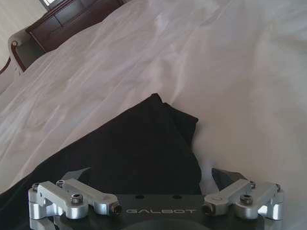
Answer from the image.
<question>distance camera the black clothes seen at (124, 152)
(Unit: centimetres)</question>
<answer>30.0 centimetres</answer>
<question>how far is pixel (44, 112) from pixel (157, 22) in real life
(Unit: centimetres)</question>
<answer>37.7 centimetres</answer>
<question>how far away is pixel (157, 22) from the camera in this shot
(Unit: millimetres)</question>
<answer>688 millimetres</answer>
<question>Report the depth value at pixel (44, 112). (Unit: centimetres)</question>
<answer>58.8 centimetres</answer>
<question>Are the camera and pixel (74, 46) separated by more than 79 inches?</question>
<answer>No</answer>
